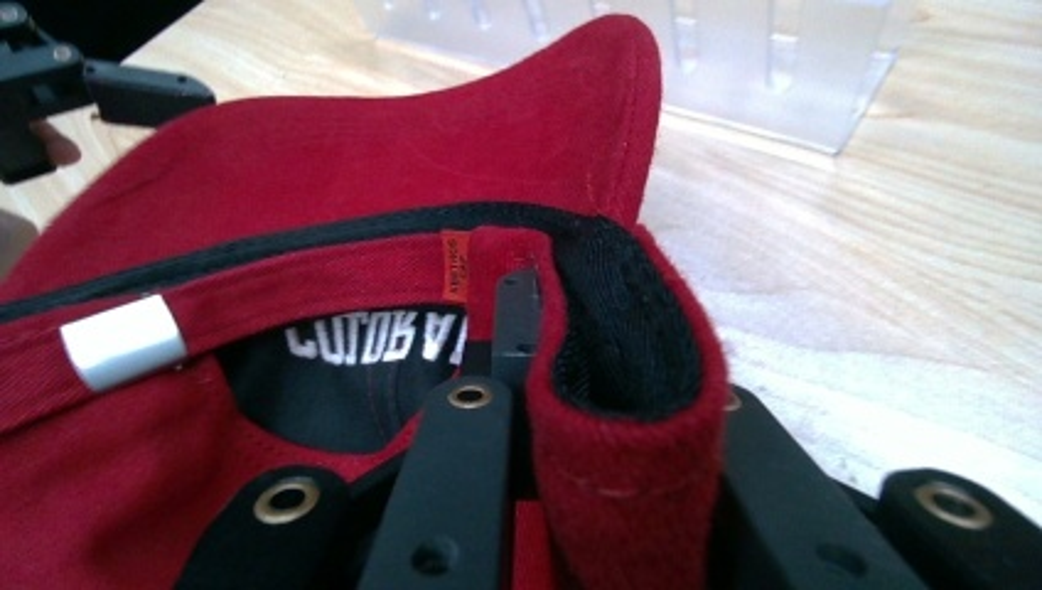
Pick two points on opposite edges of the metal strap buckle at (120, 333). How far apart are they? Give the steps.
Physical size ~ 2.1 cm
Opposite edges: (111, 308), (136, 377)
Apparent size = sqrt((136 - 111)**2 + (377 - 308)**2) = 73 px
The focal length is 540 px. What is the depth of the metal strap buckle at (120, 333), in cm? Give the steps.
Distance = focal length * physical size / apparent size = 540 * 2.1 / 73 = 15.5 cm
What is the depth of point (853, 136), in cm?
22.5
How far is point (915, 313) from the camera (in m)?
0.184
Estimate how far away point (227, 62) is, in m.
0.384
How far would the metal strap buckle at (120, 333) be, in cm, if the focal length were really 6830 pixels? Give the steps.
Distance = focal length * physical size / apparent size = 6830 * 2.1 / 73 = 196.5 cm
